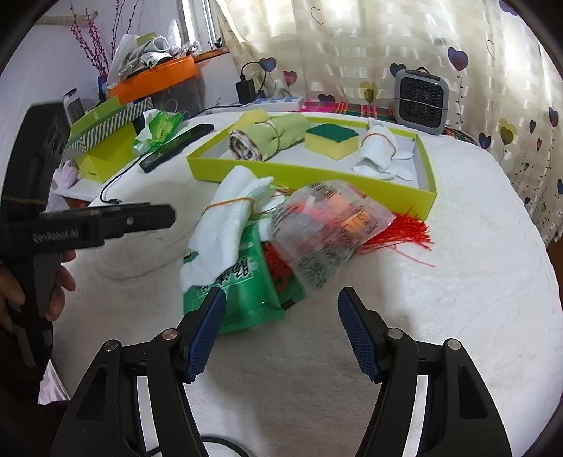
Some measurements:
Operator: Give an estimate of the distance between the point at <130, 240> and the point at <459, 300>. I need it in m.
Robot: The distance separating the point at <130, 240> and the point at <459, 300> is roughly 0.325 m.
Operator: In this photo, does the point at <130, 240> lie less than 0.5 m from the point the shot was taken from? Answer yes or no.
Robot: Yes
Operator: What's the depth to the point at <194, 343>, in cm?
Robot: From the lens, the point at <194, 343> is about 7.0 cm away.
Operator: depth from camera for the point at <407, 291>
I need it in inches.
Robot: The point at <407, 291> lies at roughly 5.2 in from the camera.
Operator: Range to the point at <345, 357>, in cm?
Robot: In this image, the depth of the point at <345, 357> is roughly 11.0 cm.
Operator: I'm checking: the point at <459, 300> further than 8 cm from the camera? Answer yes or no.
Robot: Yes
